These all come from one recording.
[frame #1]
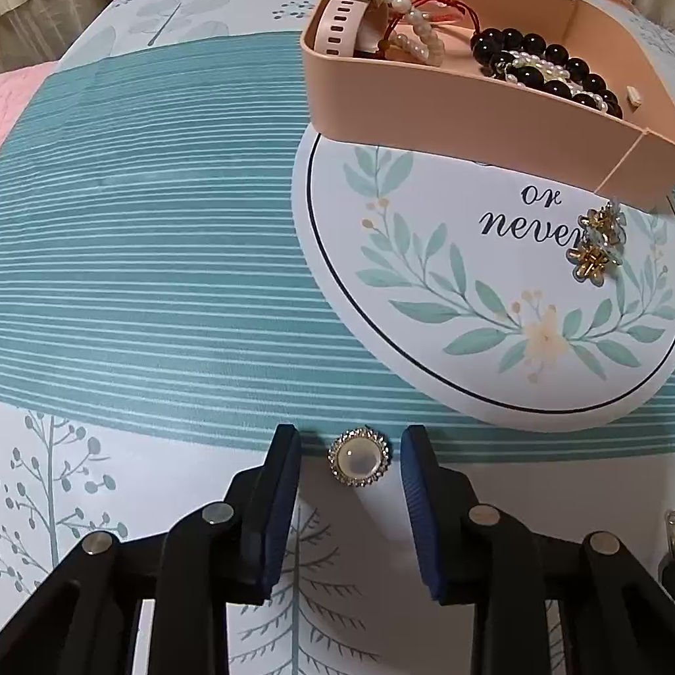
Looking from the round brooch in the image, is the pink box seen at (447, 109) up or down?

up

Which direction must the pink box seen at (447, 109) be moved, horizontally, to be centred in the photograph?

left

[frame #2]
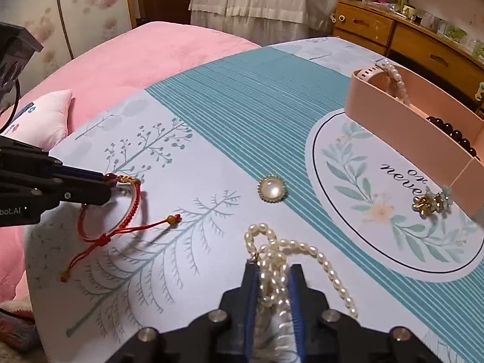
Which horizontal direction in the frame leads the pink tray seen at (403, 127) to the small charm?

left

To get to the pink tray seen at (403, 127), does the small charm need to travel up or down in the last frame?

up

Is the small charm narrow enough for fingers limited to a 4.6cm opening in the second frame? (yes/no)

yes

